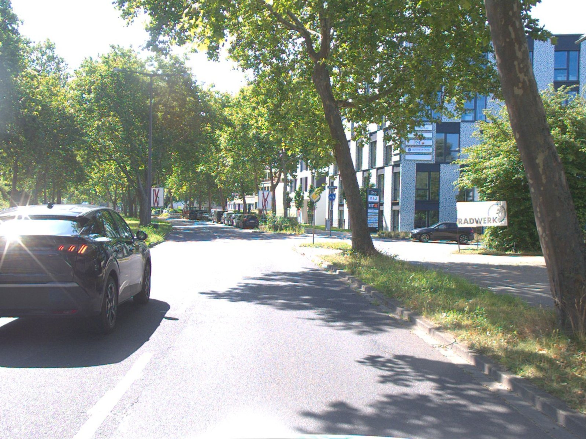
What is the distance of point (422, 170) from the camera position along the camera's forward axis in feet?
187

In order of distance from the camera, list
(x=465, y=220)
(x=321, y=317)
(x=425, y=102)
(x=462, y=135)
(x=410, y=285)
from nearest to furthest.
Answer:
(x=321, y=317), (x=410, y=285), (x=425, y=102), (x=465, y=220), (x=462, y=135)

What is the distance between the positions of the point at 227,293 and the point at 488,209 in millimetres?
20690

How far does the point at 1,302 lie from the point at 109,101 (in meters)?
42.4

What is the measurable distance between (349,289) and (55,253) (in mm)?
7730

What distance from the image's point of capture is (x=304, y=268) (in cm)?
1785

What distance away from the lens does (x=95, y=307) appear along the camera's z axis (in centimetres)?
672

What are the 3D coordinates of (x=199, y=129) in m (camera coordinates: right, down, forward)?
(-7.79, -7.14, 48.96)

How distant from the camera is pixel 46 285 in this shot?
6.23 meters

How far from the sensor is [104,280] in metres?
7.24

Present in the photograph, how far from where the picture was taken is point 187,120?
53.5 meters

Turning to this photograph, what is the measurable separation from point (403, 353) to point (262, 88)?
20799 mm

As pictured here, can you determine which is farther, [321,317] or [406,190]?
[406,190]

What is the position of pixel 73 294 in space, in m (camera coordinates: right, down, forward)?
(-2.38, 0.78, 6.33)

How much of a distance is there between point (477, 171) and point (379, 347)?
28.9 metres

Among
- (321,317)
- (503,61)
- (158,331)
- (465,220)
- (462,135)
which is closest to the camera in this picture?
(503,61)

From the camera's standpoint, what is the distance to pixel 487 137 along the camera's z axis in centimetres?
3328

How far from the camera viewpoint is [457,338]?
7356 mm

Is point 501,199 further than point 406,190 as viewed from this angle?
No

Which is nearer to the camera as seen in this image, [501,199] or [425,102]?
[425,102]

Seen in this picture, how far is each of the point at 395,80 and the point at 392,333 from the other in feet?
49.0

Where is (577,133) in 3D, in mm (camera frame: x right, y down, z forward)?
(14524, -4188, 30672)

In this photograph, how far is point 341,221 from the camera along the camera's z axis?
6341 centimetres
